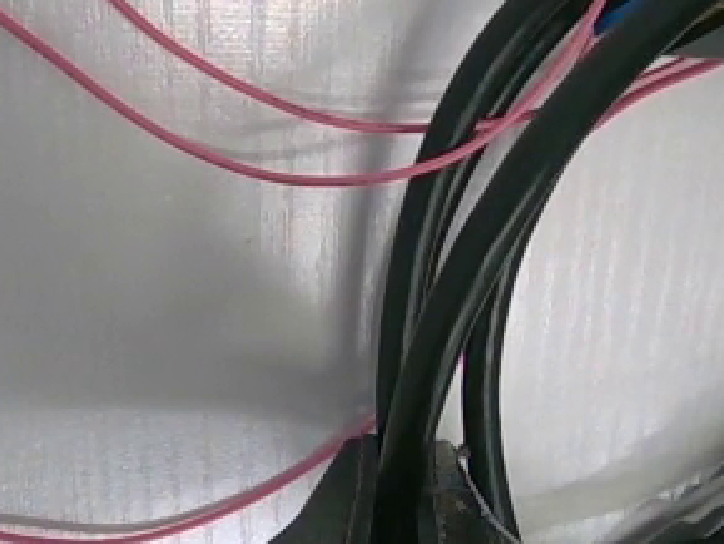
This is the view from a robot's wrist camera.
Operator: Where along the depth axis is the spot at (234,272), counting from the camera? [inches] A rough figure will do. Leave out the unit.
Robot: 6
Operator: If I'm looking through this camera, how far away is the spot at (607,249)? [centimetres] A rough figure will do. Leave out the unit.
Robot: 16
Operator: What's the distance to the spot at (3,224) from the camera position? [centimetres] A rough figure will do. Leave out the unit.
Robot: 13
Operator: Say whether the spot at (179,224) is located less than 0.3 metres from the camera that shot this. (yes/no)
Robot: yes
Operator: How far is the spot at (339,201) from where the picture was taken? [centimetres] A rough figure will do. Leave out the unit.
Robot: 14
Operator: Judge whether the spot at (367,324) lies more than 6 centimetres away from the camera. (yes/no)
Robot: yes
